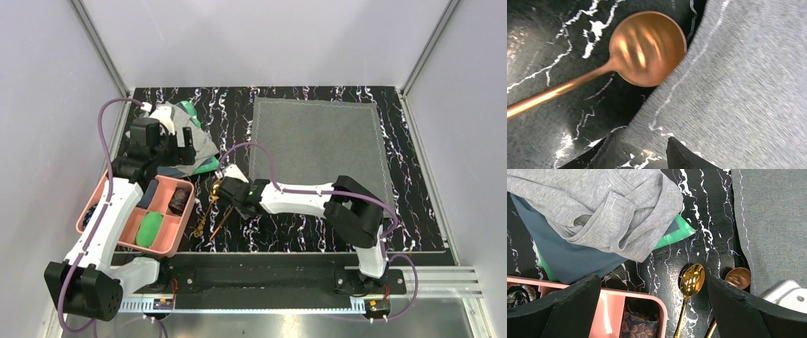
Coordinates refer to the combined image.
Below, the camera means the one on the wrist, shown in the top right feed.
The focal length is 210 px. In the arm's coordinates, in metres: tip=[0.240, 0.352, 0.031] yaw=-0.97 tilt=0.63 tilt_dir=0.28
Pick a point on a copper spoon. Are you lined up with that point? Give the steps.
Copper spoon: pixel (647, 46)
Where the gripper would land if lowered straight down: (634, 132)
Error right in the picture ≈ 0.006 m
Error up in the picture ≈ 0.066 m
Picture right, in the arm's axes = (cos(yaw), sin(yaw)) = (cos(-0.97), sin(-0.97)) = (0.565, -0.825)
Picture up, in the arm's axes = (-sin(yaw), cos(yaw)) = (0.825, 0.565)
Move = error right × picture right + error up × picture up = 0.006 × (0.565, -0.825) + 0.066 × (0.825, 0.565) = (0.058, 0.032) m
Target = tip + move = (0.240, 0.352) + (0.058, 0.032) = (0.298, 0.384) m
Length of the move = √(0.058² + 0.032²) = 0.066 m
Lined up (within 0.02 m)? 0.066 ≥ 0.02, so no
